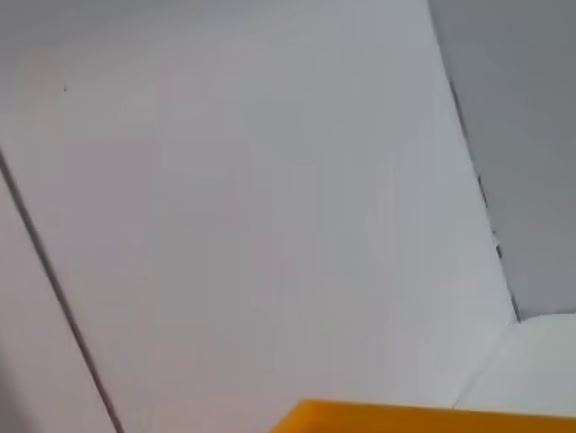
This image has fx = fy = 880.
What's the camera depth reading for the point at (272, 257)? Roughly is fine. Around 492 mm.
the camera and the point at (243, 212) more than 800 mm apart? nope
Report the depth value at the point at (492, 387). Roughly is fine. Roughly 640 mm.
